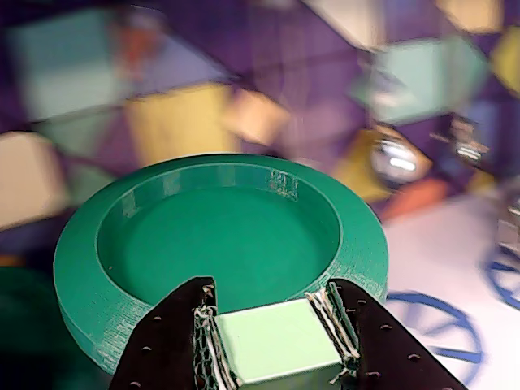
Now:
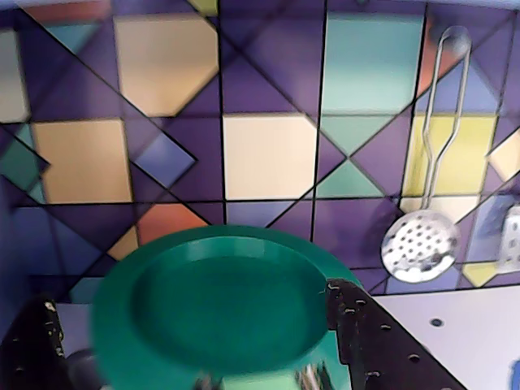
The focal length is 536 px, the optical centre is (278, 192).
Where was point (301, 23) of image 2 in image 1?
out of view
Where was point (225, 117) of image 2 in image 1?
out of view
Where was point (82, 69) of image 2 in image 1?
out of view
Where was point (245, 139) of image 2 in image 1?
out of view
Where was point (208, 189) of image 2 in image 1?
out of view
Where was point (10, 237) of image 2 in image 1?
out of view
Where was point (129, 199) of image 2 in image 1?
out of view
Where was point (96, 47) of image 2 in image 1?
out of view
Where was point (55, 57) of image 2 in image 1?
out of view
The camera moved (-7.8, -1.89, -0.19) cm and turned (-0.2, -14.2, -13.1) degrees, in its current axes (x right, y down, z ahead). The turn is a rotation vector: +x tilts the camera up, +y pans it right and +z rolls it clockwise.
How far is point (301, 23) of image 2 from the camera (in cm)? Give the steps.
Same point in image 1: out of view, so can't triangulate
Estimated depth ≈ 32.3 cm
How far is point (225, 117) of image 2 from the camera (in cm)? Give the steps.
Same point in image 1: out of view, so can't triangulate
Estimated depth ≈ 34.7 cm
